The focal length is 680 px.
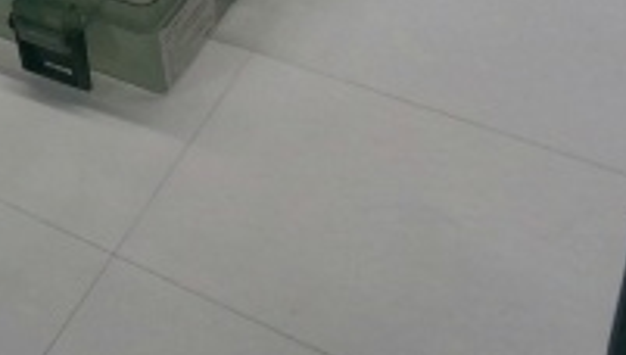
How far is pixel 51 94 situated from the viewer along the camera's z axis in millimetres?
231

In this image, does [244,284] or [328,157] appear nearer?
[244,284]

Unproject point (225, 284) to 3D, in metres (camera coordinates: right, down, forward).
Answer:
(-0.026, 0.031, 0.194)

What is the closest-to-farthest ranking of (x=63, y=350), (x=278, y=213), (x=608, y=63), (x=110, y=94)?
1. (x=63, y=350)
2. (x=278, y=213)
3. (x=110, y=94)
4. (x=608, y=63)

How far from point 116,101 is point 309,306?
0.100 m

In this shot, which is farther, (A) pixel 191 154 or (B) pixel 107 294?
(A) pixel 191 154

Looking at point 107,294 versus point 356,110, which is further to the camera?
point 356,110

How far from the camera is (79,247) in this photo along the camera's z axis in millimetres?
198

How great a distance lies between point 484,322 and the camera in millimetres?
194

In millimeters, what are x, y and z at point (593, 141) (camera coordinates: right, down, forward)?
(88, -11, 232)

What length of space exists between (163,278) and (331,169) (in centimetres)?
6.4

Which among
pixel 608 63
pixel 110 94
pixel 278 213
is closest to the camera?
pixel 278 213

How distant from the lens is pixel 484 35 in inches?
10.14

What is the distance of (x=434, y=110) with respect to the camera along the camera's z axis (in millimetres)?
236

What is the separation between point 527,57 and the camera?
0.826 ft

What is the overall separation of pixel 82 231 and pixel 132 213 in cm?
1.6

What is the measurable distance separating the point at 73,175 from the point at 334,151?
0.281 feet

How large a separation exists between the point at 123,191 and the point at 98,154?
18 millimetres

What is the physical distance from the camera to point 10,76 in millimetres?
235

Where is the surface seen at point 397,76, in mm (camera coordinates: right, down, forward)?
(28, -35, 244)

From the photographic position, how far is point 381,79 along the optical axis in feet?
0.797

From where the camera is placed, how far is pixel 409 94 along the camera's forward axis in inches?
9.42

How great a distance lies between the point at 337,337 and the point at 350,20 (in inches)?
4.92
